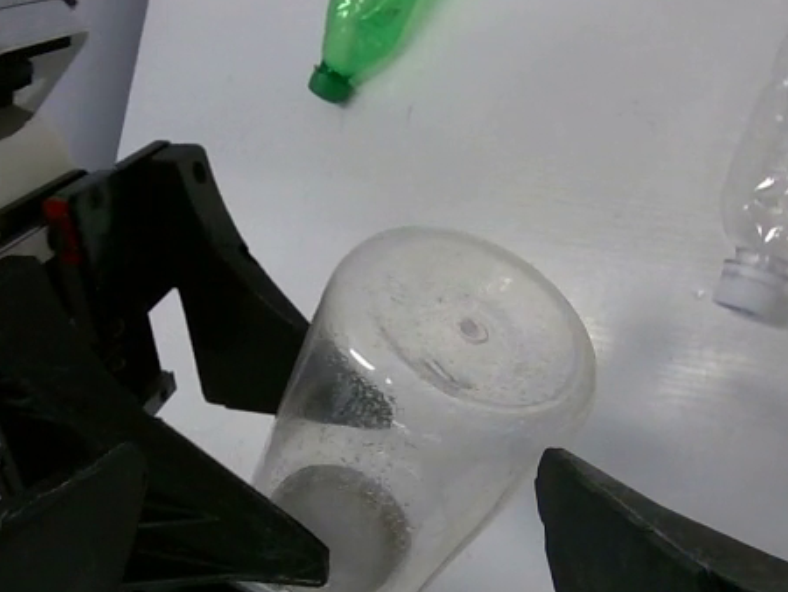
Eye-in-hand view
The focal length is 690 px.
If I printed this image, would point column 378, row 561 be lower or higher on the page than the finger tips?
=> Point column 378, row 561 is lower in the image.
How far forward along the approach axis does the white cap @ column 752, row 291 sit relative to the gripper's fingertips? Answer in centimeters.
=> The white cap @ column 752, row 291: 17.4 cm.
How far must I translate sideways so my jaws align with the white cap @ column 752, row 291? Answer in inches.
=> 7.9 in to the right to line up with the white cap @ column 752, row 291.
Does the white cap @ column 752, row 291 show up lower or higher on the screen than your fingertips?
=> The white cap @ column 752, row 291 is higher in the picture.
